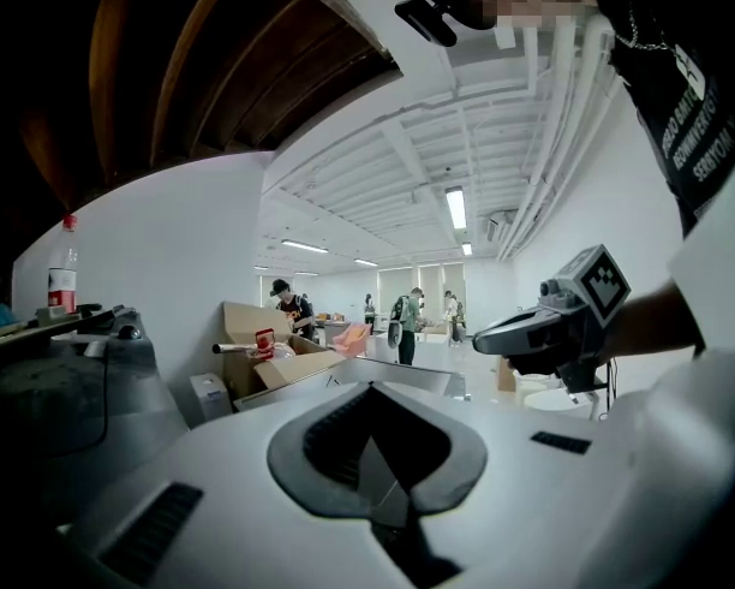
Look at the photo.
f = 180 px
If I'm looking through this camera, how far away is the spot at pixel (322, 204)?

approximately 2.667 meters

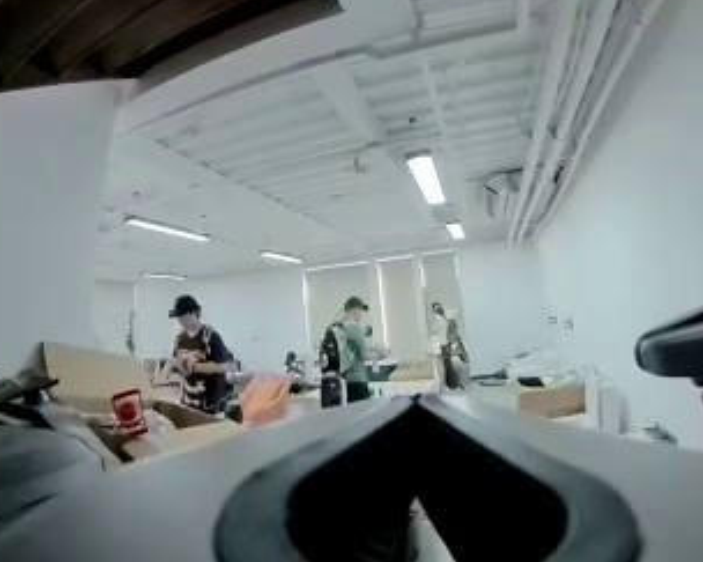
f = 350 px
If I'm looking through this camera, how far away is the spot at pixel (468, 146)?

approximately 2.863 meters

